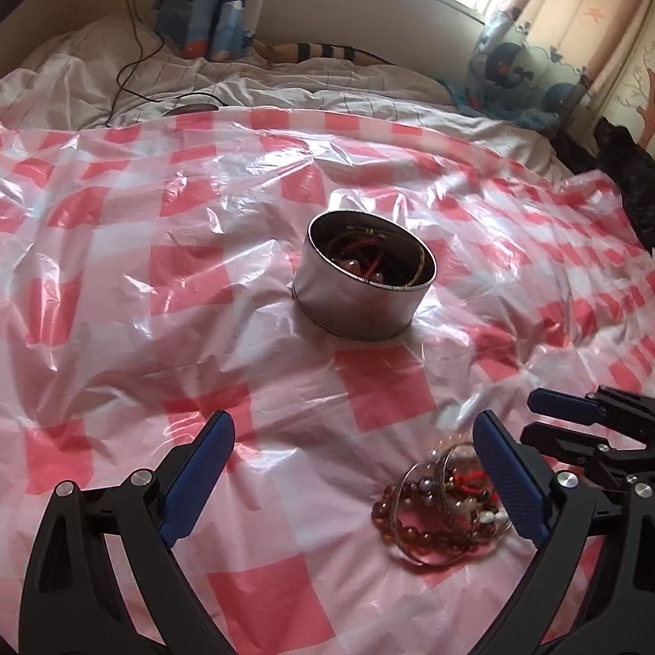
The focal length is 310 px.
Input: The small metal cup @ column 352, row 308: how wide?
Output: 86 mm
Input: Find the depth of the small metal cup @ column 352, row 308.
Output: 198 mm
Input: Work out how far the red-and-white checked plastic sheet @ column 123, row 267 is from the camera's viewpoint.
Output: 165 mm
